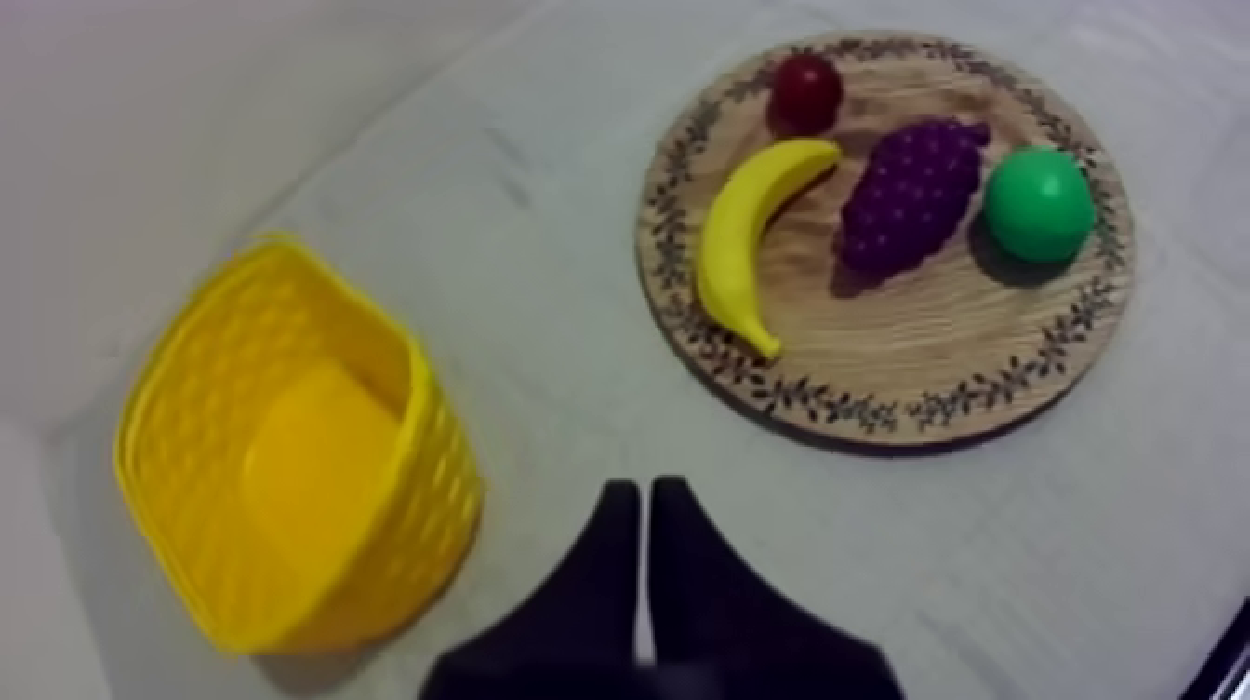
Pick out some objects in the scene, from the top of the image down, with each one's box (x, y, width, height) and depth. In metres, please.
1. round wooden plate: [636, 32, 497, 415], 0.375 m
2. red toy ball: [768, 54, 76, 84], 0.444 m
3. purple toy grapes: [841, 119, 149, 158], 0.376 m
4. yellow toy banana: [696, 138, 145, 221], 0.396 m
5. green toy ball: [984, 149, 113, 113], 0.341 m
6. yellow plastic basket: [115, 236, 367, 417], 0.467 m

